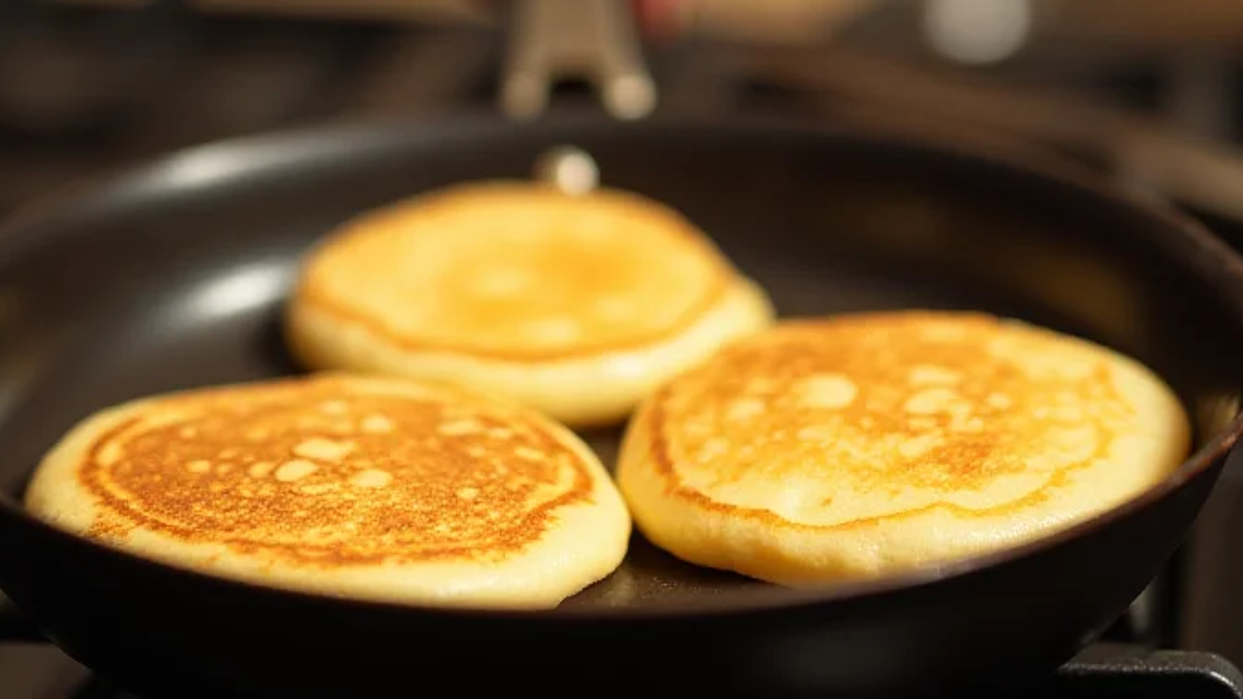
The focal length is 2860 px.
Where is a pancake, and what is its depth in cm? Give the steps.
Pixel: (345, 491)
Edges: (37, 469), (630, 524)
Size in pixels = sqrt((630 - 37)^2 + (524 - 469)^2) = 596 px
True size ≈ 10.3 cm
Depth = focal length * true size / size in pixels = 2860 * 10.3 / 596 = 49.4 cm
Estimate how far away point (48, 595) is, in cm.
45.0
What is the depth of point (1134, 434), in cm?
50.8
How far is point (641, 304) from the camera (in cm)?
58.1
